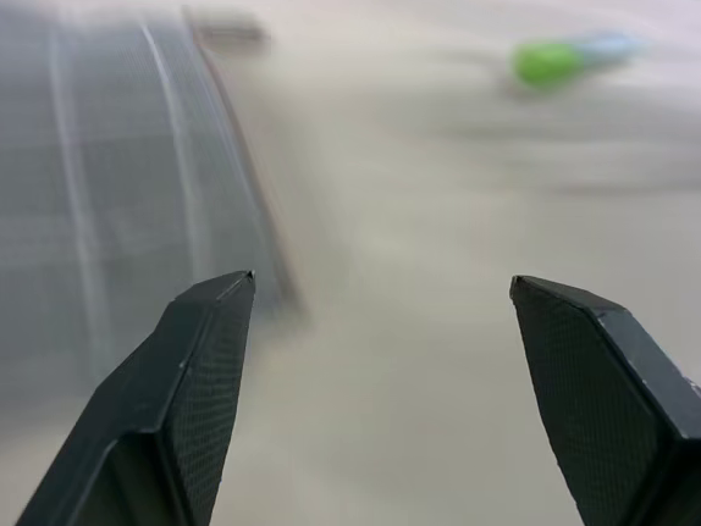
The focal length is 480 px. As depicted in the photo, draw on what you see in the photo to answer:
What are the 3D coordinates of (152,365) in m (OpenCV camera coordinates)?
(-0.026, 0.014, 0.064)

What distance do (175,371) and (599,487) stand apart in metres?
0.062

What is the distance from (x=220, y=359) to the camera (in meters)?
0.076

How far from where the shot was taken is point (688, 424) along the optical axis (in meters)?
0.057

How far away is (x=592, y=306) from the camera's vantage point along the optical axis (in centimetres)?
7.3

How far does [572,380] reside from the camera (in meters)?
0.078

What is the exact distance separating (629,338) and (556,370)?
18mm

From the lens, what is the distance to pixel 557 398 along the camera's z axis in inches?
3.35

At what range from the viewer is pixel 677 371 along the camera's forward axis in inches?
2.49

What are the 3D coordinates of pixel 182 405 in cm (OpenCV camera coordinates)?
(-2.1, 1.8, 6.1)

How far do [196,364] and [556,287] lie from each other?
0.211ft

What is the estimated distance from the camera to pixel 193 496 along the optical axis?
6.5cm

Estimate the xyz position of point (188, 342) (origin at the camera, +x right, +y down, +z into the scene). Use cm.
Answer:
(-2.3, 1.1, 6.7)

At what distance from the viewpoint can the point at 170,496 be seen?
0.202 feet

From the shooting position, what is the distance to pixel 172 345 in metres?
0.067
